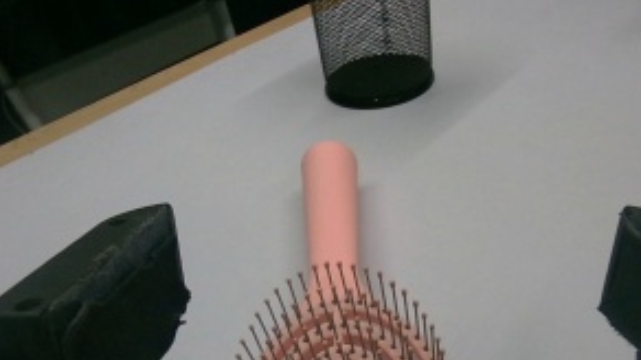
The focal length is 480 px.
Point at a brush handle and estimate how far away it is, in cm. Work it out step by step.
Position in the image: (328, 165)
Edges: (306, 203), (356, 203)
Apparent size = 356 − 306 = 50 px
Physical size ≈ 2.3 cm
Depth = focal length × physical size / apparent size = 480 × 2.3 / 50 = 22.1 cm
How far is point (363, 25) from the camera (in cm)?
30.2
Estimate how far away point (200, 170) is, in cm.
30.8
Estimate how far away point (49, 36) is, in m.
1.472
